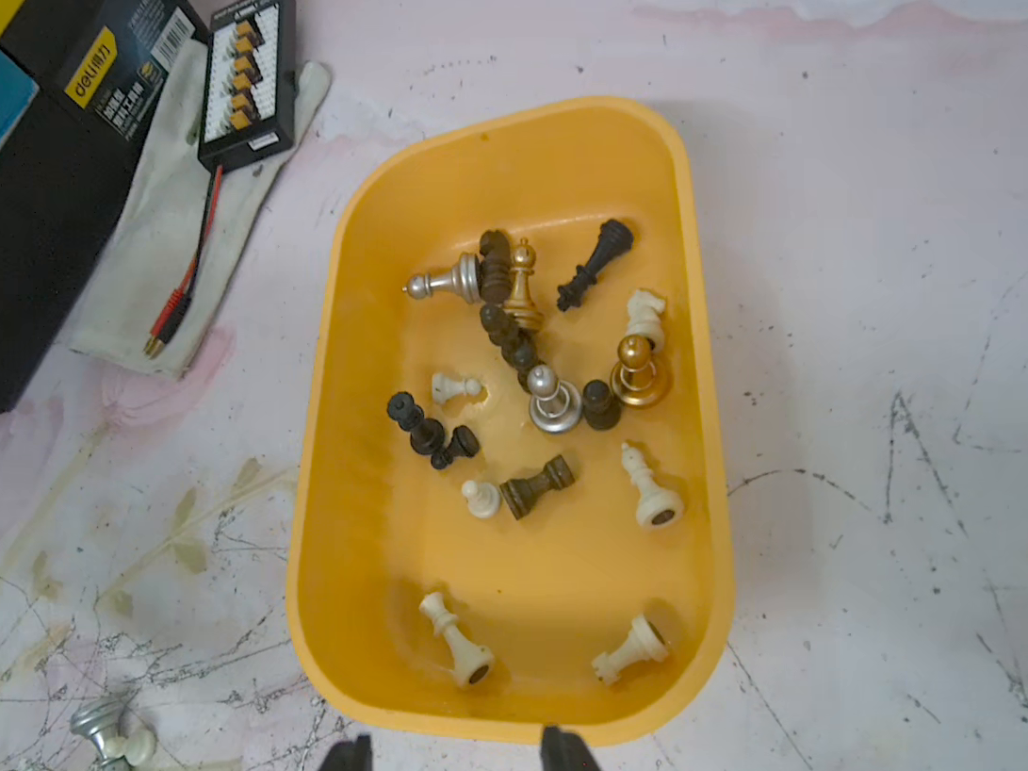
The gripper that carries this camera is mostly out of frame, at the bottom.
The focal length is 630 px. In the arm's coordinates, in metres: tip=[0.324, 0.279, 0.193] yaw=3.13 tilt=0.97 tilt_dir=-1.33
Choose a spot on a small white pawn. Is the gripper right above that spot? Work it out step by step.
Small white pawn: pixel (470, 655)
Going straight down, the gripper lands at: (610, 756)
Offset right in the image ~ -0.051 m
Offset up in the image ~ 0.034 m
Image right, in the arm's axes = (cos(yaw), sin(yaw)) = (cos(3.13), sin(3.13)) = (-1.000, 0.012)
Image up, in the arm's axes = (-sin(yaw), cos(yaw)) = (-0.012, -1.000)
Move = offset right * image right + offset up * image up = -0.051 * (-1.000, 0.012) + 0.034 * (-0.012, -1.000) = (0.051, -0.035) m
New position = tip + move = (0.324, 0.279) + (0.051, -0.035) = (0.375, 0.244) m
Distance to move = sqrt(0.051**2 + (-0.035)**2) = 0.062 m
Lined up (within 0.02 m)? 0.062 >= 0.02, so no
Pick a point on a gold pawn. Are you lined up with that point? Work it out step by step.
Gold pawn: pixel (521, 306)
Going straight down, the gripper lands at: (610, 756)
Offset right in the image ~ -0.018 m
Offset up in the image ~ 0.180 m
Image right, in the arm's axes = (cos(yaw), sin(yaw)) = (cos(3.13), sin(3.13)) = (-1.000, 0.012)
Image up, in the arm's axes = (-sin(yaw), cos(yaw)) = (-0.012, -1.000)
Move = offset right * image right + offset up * image up = -0.018 * (-1.000, 0.012) + 0.180 * (-0.012, -1.000) = (0.016, -0.180) m
New position = tip + move = (0.324, 0.279) + (0.016, -0.180) = (0.340, 0.099) m
Distance to move = sqrt(0.016**2 + (-0.180)**2) = 0.181 m
Lined up (within 0.02 m)? 0.181 >= 0.02, so no
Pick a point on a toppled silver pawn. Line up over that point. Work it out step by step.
Toppled silver pawn: pixel (458, 278)
Going straight down, the gripper lands at: (610, 756)
Offset right in the image ~ -0.050 m
Offset up in the image ~ 0.204 m
Image right, in the arm's axes = (cos(yaw), sin(yaw)) = (cos(3.13), sin(3.13)) = (-1.000, 0.012)
Image up, in the arm's axes = (-sin(yaw), cos(yaw)) = (-0.012, -1.000)
Move = offset right * image right + offset up * image up = -0.050 * (-1.000, 0.012) + 0.204 * (-0.012, -1.000) = (0.048, -0.205) m
New position = tip + move = (0.324, 0.279) + (0.048, -0.205) = (0.372, 0.074) m
Distance to move = sqrt(0.048**2 + (-0.205)**2) = 0.211 m
Lined up already (within 0.02 m)? 0.211 >= 0.02, so no
